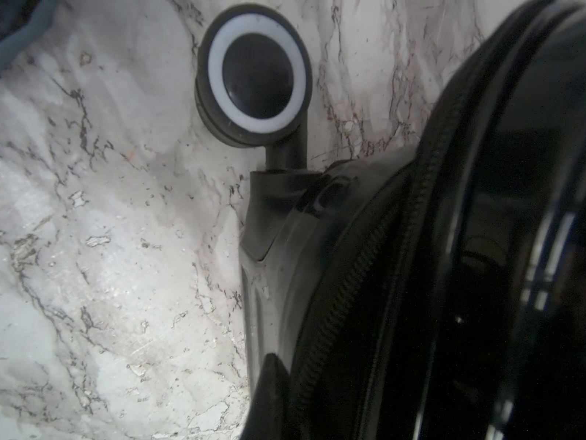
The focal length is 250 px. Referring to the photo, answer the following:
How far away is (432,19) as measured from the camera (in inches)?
8.48

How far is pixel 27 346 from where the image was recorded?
0.414 ft

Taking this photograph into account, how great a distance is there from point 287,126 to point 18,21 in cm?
12.1

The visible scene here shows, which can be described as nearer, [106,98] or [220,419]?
[106,98]

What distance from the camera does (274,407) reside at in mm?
66

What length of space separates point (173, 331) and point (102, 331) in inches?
1.60

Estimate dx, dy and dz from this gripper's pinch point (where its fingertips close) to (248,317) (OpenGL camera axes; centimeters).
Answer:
(-2.9, -1.6, -8.5)

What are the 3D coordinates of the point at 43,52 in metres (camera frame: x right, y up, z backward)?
(-0.114, 0.071, -0.107)

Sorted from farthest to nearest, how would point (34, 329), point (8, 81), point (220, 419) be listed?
point (220, 419)
point (34, 329)
point (8, 81)

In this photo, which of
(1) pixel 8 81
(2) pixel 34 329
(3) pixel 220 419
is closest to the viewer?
(1) pixel 8 81

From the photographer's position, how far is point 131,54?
123mm

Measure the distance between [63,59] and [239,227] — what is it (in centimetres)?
11.9

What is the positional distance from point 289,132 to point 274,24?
0.05 meters

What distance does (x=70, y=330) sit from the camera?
13.4 centimetres

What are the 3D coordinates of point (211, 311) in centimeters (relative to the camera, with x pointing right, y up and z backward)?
(-5.9, -6.2, -17.4)

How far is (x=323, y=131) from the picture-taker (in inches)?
7.36

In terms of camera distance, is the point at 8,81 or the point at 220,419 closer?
the point at 8,81

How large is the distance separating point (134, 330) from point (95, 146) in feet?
0.35

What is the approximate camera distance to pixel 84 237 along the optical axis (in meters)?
0.13

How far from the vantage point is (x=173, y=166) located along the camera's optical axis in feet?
0.47

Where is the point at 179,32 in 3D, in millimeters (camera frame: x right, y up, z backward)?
(-62, 95, -131)

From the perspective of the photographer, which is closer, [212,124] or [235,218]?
[212,124]

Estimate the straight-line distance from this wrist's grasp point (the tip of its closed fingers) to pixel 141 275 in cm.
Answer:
10.5

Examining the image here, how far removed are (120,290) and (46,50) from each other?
118 mm

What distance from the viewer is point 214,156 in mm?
153

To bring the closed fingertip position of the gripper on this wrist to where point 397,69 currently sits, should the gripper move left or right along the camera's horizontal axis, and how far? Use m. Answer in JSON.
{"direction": "right", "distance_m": 0.090}

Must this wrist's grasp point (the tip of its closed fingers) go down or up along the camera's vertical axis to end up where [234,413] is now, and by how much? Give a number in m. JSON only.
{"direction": "down", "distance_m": 0.102}
